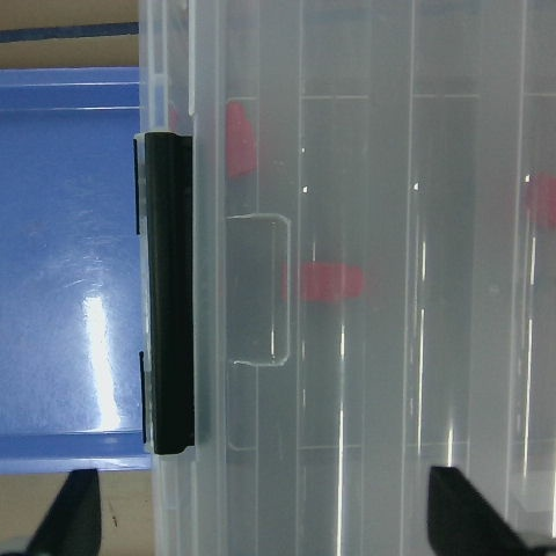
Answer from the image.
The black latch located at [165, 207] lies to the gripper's left.
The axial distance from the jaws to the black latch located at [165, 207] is 5.6 in.
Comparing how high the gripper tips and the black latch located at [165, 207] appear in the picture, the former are lower.
